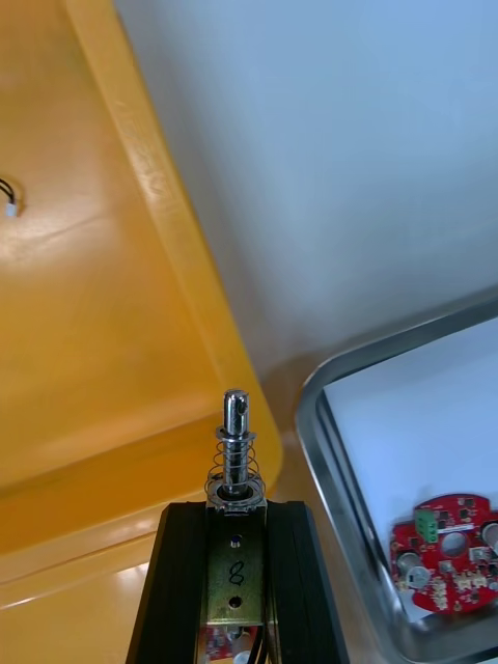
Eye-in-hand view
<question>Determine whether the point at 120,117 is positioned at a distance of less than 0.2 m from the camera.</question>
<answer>yes</answer>
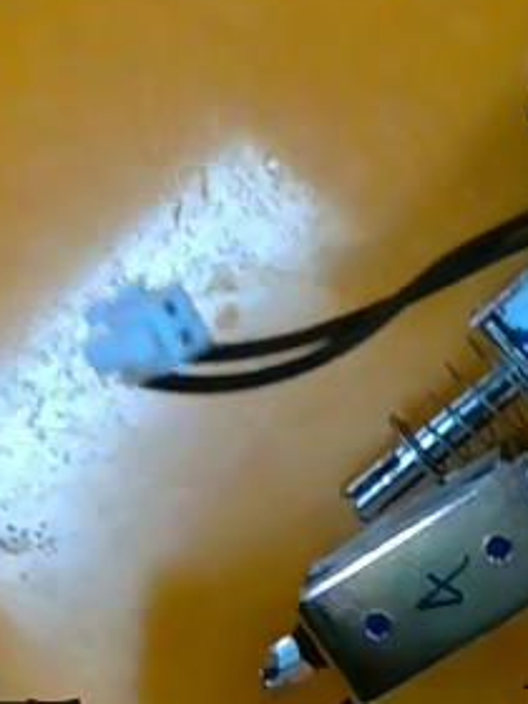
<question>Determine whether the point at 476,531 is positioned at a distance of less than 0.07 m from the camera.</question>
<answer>no</answer>
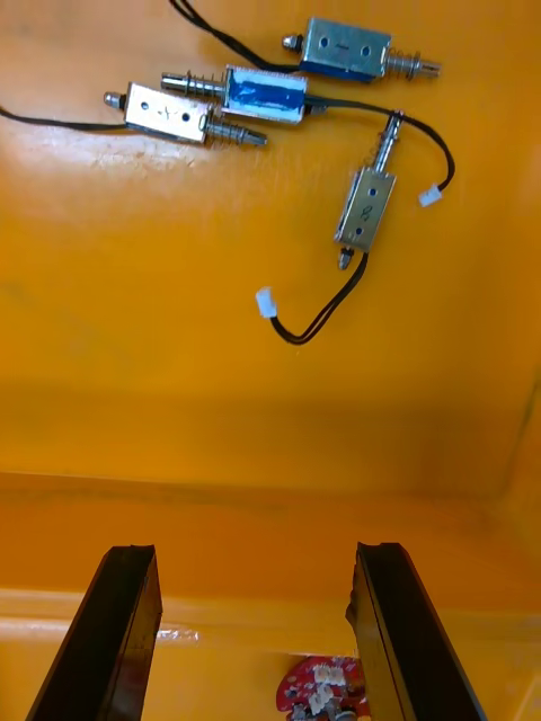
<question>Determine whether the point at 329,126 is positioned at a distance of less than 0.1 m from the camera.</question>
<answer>no</answer>
